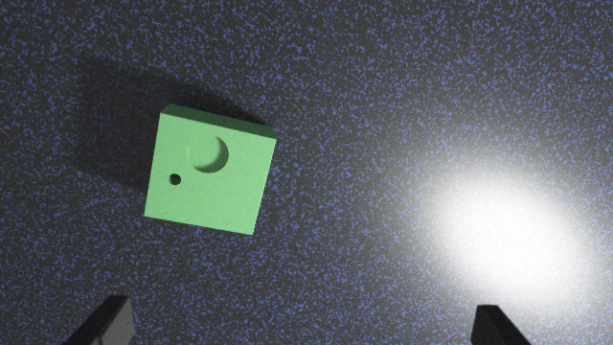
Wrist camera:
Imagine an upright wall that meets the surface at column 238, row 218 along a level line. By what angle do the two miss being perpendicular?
0°
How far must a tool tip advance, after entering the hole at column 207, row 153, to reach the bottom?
0.005 m
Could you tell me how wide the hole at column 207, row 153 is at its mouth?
0.032 m
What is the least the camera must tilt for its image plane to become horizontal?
21°
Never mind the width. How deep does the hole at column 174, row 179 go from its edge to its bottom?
0.014 m
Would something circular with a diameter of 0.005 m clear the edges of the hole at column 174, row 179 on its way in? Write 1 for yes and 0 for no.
1
